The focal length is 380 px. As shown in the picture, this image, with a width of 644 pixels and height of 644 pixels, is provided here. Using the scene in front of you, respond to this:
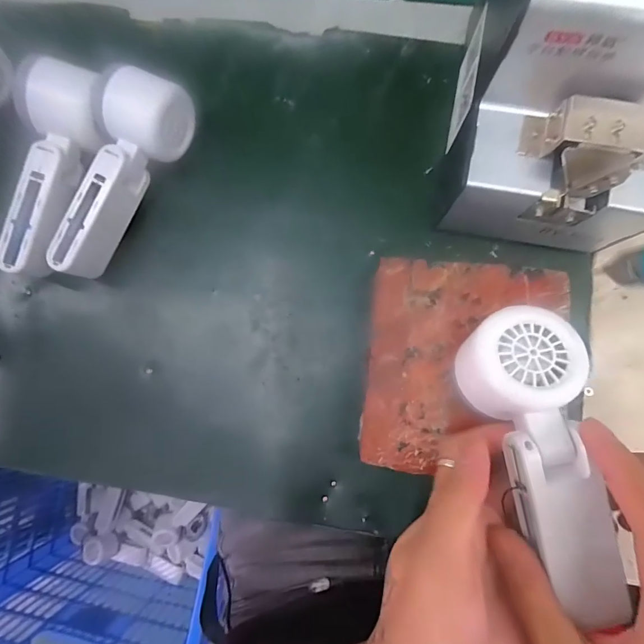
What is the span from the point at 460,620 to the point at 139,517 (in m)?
0.89

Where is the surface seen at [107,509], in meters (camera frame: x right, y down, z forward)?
(-0.459, 0.401, 0.810)

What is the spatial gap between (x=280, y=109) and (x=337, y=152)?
0.06 meters

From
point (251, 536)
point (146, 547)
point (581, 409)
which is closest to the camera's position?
point (581, 409)

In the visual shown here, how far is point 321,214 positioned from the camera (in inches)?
12.57

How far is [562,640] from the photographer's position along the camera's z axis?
17.4cm

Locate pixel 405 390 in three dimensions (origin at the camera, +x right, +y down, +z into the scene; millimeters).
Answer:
(57, 47, 256)

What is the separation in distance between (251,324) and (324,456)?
0.390ft

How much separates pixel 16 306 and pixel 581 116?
1.373 ft

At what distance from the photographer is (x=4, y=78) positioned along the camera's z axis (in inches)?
12.57

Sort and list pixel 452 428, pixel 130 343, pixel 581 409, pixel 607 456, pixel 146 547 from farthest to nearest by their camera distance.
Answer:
pixel 146 547, pixel 130 343, pixel 581 409, pixel 452 428, pixel 607 456

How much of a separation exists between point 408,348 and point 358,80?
0.23 meters

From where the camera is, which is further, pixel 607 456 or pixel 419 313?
pixel 419 313

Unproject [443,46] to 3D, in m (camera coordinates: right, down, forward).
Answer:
(0.101, -0.230, 0.315)

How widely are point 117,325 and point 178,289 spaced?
0.199 ft

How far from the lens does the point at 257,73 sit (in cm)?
32.7

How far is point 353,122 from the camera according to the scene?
319mm

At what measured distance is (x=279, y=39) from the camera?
12.70 inches

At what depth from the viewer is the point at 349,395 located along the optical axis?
29.6 centimetres

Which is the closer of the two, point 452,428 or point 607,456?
point 607,456

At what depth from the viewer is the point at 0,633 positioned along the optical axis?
598mm

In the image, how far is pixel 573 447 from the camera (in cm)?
19.4

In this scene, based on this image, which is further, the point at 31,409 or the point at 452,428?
the point at 31,409
